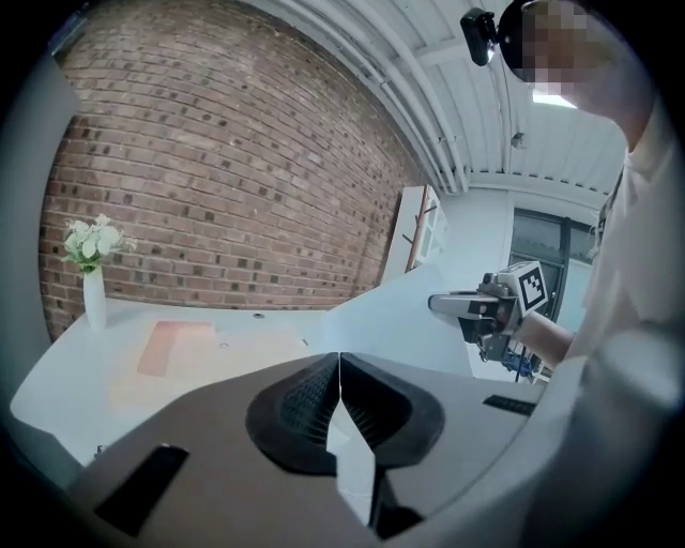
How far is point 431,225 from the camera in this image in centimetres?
133.9

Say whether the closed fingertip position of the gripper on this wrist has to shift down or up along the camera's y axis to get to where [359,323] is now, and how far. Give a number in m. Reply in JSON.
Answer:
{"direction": "down", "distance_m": 0.025}

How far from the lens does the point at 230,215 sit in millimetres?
617

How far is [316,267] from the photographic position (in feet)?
3.293

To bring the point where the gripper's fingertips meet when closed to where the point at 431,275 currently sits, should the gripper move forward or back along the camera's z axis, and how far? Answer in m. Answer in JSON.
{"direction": "forward", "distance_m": 0.132}

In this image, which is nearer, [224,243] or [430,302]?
[430,302]

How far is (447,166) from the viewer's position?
1533mm

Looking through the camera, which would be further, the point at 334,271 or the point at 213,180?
the point at 334,271

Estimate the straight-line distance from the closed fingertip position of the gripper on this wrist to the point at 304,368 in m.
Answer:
0.040

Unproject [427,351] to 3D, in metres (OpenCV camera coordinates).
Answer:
(0.142, 0.124, 0.226)

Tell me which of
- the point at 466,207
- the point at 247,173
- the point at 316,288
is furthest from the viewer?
the point at 466,207

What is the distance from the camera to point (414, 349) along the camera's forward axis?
229mm

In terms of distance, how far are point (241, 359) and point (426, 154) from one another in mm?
2492

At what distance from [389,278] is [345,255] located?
0.491 m

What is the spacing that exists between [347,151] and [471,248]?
203.4cm

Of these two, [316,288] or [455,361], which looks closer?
[455,361]

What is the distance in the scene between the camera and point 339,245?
1088 millimetres

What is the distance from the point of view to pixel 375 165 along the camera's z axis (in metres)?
1.137

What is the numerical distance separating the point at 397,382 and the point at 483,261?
2.536 metres

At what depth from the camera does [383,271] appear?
60.59 inches

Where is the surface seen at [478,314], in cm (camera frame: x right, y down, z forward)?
(20.6, 5.9, 19.1)

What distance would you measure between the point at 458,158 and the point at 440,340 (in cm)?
214.4

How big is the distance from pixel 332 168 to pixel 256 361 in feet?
3.462

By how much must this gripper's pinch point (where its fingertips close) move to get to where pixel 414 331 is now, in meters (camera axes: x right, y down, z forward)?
(0.111, 0.037, 0.125)

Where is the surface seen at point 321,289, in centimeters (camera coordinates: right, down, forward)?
(-11.8, 10.3, 107.6)

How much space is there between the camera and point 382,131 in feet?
3.624

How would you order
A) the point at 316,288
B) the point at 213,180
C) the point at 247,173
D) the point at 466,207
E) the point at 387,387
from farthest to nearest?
the point at 466,207 > the point at 316,288 > the point at 247,173 > the point at 213,180 > the point at 387,387
